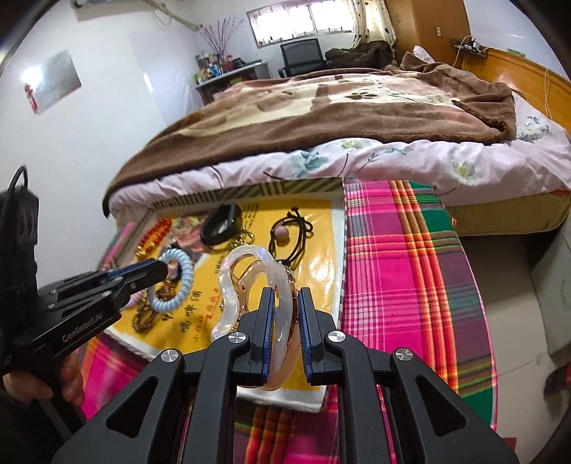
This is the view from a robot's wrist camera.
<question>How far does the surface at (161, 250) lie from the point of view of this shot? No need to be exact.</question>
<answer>about 11 in</answer>
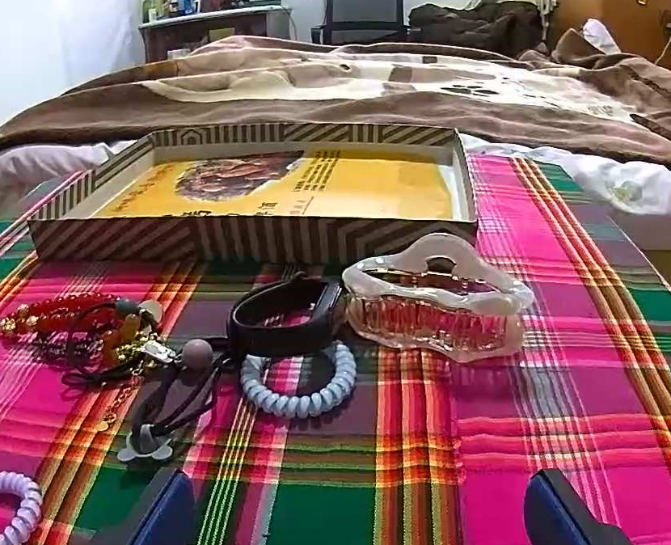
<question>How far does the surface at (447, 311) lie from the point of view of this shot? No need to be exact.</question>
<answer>about 9 in</answer>
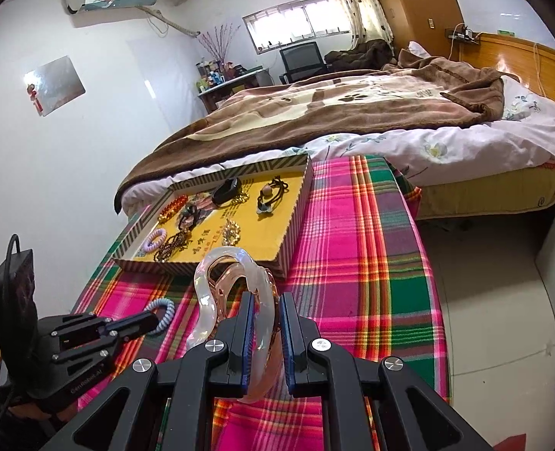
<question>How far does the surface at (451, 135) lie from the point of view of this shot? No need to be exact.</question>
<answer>about 18 in</answer>
